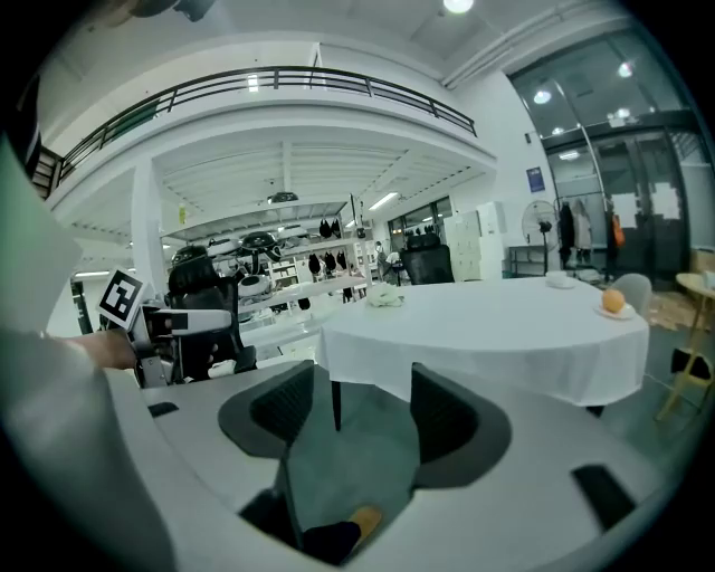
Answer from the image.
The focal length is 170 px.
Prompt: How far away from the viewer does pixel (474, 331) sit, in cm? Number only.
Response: 40.1

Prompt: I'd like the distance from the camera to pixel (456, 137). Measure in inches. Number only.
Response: 75.9

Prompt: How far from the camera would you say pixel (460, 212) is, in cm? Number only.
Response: 355.5

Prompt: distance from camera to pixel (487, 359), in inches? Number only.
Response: 12.6

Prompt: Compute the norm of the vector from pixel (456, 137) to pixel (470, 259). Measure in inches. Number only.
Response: 95.0

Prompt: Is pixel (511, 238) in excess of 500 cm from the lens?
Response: No.

